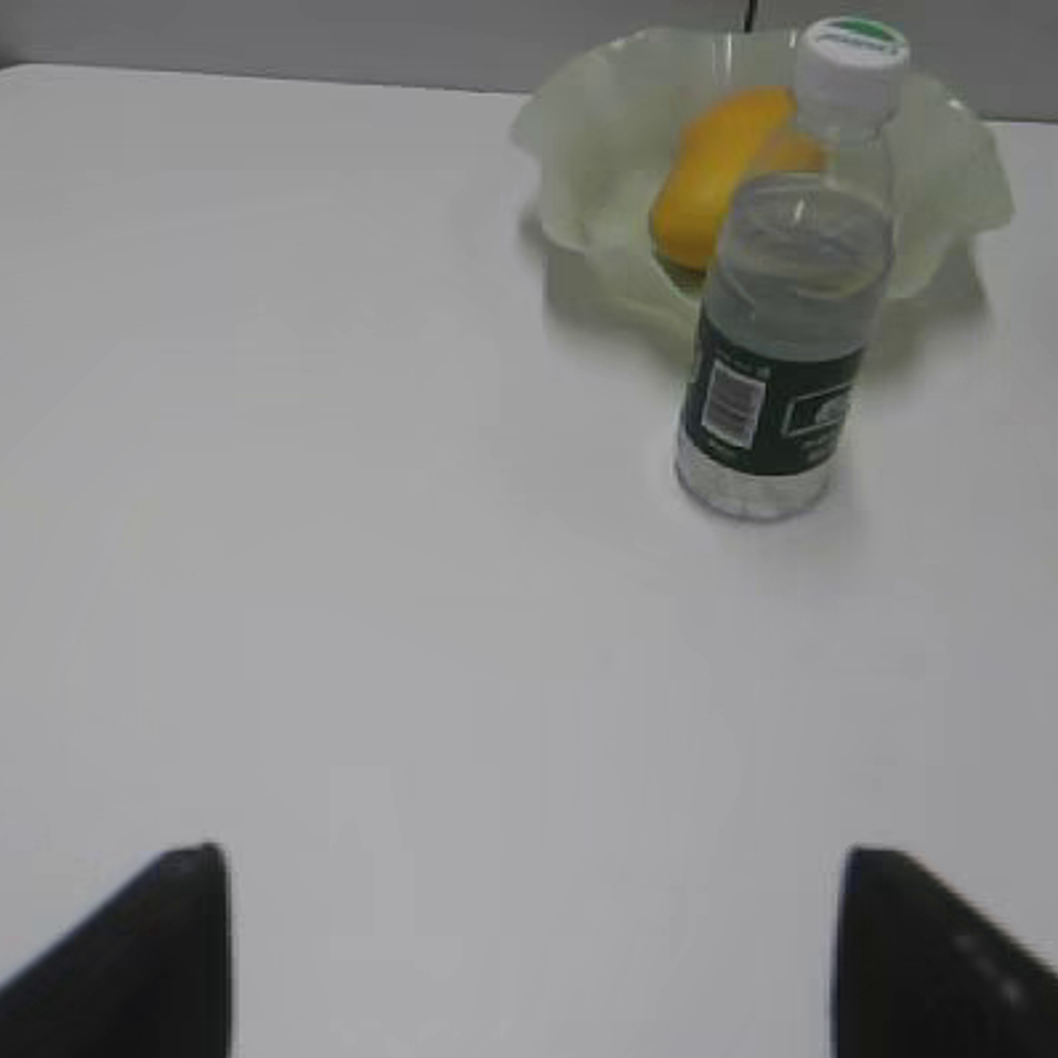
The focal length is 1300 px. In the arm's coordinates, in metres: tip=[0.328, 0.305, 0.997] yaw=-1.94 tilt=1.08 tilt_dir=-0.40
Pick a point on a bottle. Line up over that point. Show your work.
Bottle: at (790, 296)
Spot straight below the gripper: below the picture
Error right in the picture ≈ 0.095 m
Error up in the picture ≈ 0.292 m
Picture right, in the arm's axes = (cos(yaw), sin(yaw)) = (cos(-1.94), sin(-1.94)) = (-0.361, -0.933)
Picture up, in the arm's axes = (-sin(yaw), cos(yaw)) = (0.933, -0.361)
Move = error right × picture right + error up × picture up = 0.095 × (-0.361, -0.933) + 0.292 × (0.933, -0.361) = (0.238, -0.194) m
Goal = tip + move = (0.328, 0.305) + (0.238, -0.194) = (0.566, 0.111) m
Length of the move = √(0.238² + (-0.194)²) = 0.307 m
Already lined up (within 0.02 m)? 0.307 ≥ 0.02, so no
